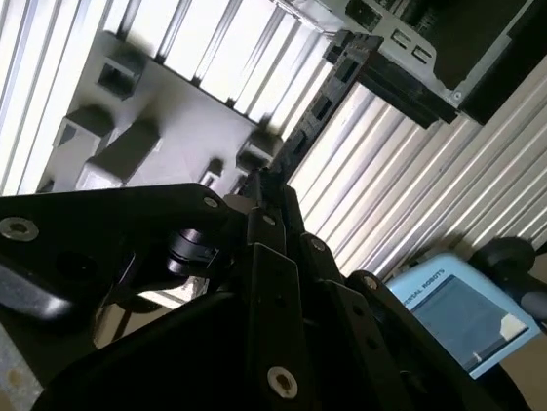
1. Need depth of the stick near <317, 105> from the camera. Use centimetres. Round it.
16 centimetres or so.
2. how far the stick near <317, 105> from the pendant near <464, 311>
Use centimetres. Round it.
43 centimetres
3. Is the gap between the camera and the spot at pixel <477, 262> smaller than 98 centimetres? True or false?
True
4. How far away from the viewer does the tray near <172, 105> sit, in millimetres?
It's 385 millimetres away.
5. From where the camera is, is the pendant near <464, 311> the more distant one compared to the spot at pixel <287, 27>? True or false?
True
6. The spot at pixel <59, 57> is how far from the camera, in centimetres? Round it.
That's 36 centimetres.
